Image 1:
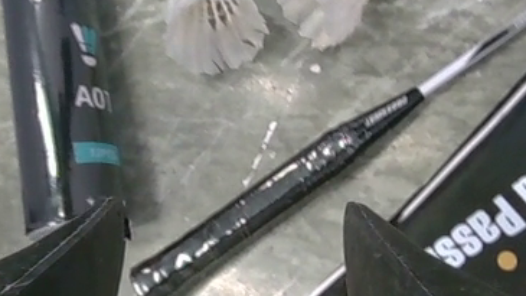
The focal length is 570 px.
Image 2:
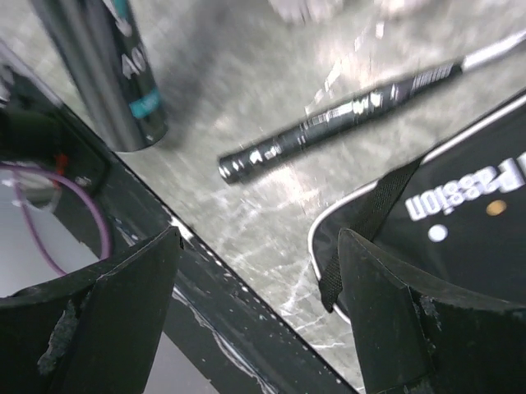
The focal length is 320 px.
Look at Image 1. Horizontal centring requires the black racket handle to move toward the right.
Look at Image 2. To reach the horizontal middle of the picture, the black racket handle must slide left.
